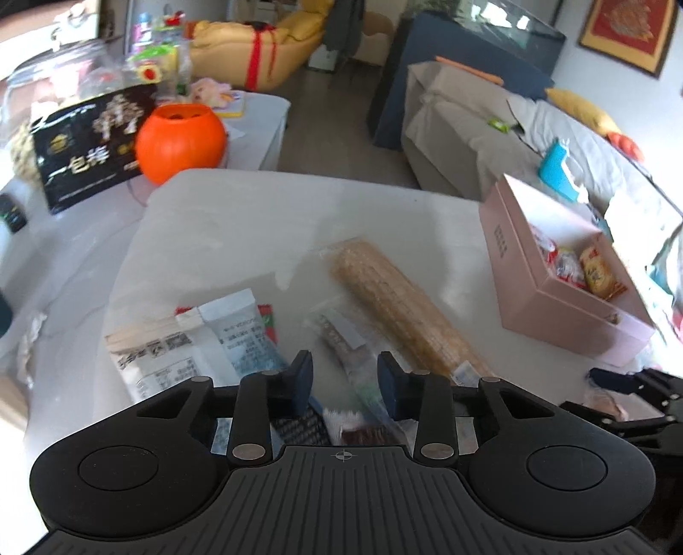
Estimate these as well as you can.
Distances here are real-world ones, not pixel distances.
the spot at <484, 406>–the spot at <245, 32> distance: 171 cm
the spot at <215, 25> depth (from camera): 112 cm
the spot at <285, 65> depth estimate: 140 cm
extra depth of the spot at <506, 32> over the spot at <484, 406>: 126 cm
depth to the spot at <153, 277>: 20 cm
